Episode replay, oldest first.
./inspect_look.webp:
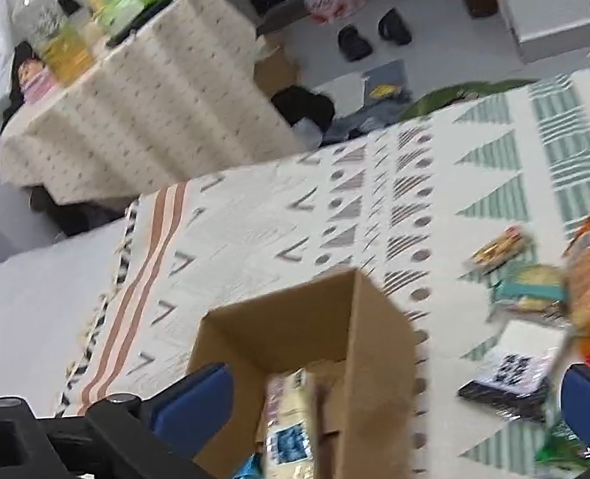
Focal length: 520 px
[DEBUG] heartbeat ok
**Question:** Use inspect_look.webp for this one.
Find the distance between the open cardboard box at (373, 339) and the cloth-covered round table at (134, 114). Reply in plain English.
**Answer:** That's roughly 0.718 m.

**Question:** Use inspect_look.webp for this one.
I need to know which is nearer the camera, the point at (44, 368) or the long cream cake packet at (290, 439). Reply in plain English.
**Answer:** The long cream cake packet at (290, 439) sits closer.

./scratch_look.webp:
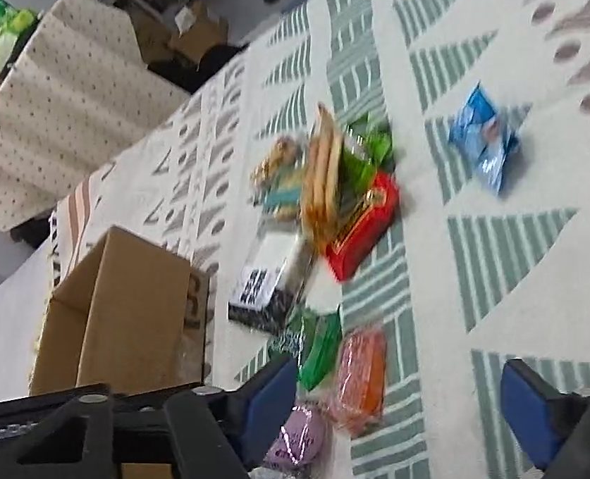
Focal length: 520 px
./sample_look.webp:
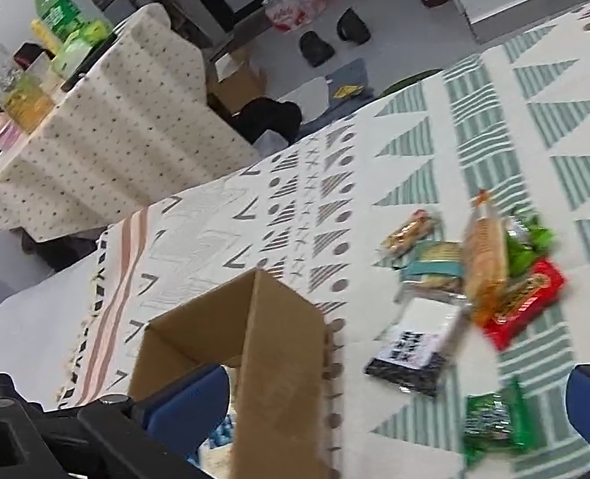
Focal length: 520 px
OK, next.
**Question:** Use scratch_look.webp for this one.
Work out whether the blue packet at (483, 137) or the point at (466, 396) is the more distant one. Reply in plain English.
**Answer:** Looks like the blue packet at (483, 137).

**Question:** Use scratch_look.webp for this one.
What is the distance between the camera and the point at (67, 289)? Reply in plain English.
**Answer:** Approximately 0.474 m.

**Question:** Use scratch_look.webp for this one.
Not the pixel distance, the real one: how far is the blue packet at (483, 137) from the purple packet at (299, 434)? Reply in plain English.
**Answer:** Just about 0.192 m.

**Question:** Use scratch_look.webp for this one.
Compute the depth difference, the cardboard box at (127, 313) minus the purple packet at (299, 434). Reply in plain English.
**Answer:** The gap is 0.091 m.

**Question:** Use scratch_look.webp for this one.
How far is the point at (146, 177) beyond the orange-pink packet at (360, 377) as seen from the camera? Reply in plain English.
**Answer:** The point at (146, 177) sits 0.456 m further back.

